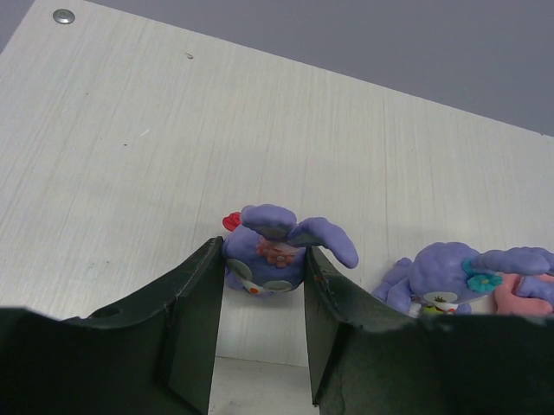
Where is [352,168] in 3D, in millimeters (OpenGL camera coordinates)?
(50, 28, -219)

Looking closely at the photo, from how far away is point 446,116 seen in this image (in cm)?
25.9

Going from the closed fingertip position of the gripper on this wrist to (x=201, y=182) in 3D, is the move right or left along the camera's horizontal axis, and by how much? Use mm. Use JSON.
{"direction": "left", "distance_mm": 36}

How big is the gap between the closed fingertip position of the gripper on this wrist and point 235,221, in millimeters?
20

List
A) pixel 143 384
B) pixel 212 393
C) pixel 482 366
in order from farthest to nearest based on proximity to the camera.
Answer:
1. pixel 212 393
2. pixel 143 384
3. pixel 482 366

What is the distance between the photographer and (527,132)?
27.5 cm

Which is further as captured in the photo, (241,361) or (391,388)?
(241,361)

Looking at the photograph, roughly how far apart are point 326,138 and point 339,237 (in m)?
0.133

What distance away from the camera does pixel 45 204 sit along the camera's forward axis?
0.540 feet

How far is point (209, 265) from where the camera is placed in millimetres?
112

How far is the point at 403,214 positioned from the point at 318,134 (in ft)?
0.245

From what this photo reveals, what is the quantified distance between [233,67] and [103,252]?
0.144 m

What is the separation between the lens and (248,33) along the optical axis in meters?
0.228

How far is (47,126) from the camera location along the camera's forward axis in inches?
7.09

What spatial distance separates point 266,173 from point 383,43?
121mm

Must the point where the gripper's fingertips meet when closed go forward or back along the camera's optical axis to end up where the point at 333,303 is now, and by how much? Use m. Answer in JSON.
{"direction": "back", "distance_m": 0.068}

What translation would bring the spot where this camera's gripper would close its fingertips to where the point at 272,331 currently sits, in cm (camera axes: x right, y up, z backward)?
(0.4, -4.2, -1.9)

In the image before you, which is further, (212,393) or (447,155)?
(447,155)

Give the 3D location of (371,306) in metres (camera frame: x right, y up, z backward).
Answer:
(0.023, -0.022, -0.080)

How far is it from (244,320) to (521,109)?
0.262 m

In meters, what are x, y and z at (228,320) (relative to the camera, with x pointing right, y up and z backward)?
(-0.023, -0.053, -0.165)

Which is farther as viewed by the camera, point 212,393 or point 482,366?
point 212,393

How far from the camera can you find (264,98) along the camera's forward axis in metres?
0.224

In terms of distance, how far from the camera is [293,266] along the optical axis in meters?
0.128

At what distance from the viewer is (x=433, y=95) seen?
0.257m

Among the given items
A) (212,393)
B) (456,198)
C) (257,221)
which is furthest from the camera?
(456,198)

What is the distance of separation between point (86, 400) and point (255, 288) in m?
0.094
